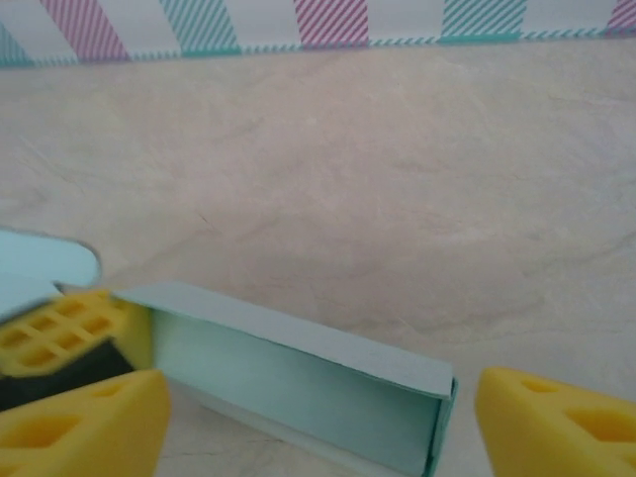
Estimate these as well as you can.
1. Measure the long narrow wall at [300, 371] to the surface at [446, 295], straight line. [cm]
A string stretched from the long narrow wall at [300, 371] to the surface at [446, 295] would measure 16.0 centimeters.
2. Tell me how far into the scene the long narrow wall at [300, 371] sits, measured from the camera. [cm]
The distance between the lens and the long narrow wall at [300, 371] is 16.6 centimeters.
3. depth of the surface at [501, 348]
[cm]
The distance from the camera to the surface at [501, 348] is 26.4 centimeters.
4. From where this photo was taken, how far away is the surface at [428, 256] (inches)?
The distance between the lens and the surface at [428, 256] is 12.2 inches.
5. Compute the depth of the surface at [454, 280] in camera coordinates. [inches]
The estimated depth of the surface at [454, 280] from the camera is 11.6 inches.
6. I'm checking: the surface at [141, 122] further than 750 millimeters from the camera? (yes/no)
No.
